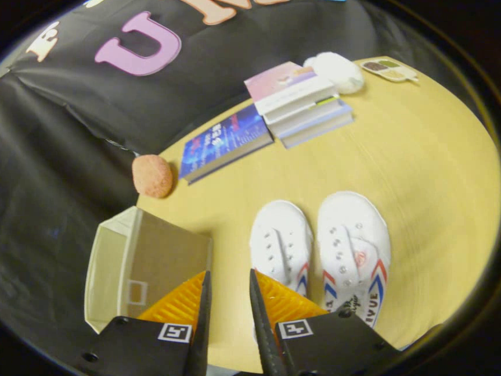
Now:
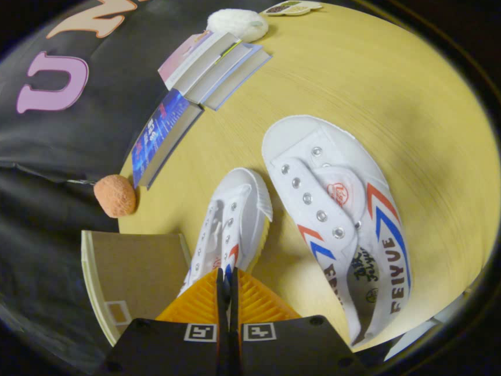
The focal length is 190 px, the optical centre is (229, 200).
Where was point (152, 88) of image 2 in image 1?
[226, 91]
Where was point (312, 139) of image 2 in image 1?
[359, 217]
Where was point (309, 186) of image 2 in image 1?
[344, 248]
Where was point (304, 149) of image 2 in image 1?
[351, 221]
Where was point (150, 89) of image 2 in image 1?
[224, 91]
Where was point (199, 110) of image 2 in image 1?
[270, 140]
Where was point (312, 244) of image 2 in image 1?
[326, 284]
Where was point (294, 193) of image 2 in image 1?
[331, 249]
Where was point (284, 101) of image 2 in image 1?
[347, 168]
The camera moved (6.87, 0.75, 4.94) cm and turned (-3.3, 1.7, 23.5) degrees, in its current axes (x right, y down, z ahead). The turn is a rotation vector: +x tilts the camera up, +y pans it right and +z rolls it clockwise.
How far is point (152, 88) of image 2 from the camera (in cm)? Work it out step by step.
Match in image 1: (226, 91)
Lens distortion: too large to triangulate
Depth by eye: about 56.5 cm
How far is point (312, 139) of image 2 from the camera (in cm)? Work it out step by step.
Match in image 1: (359, 217)
Lens distortion: too large to triangulate
Depth by eye: about 13.6 cm
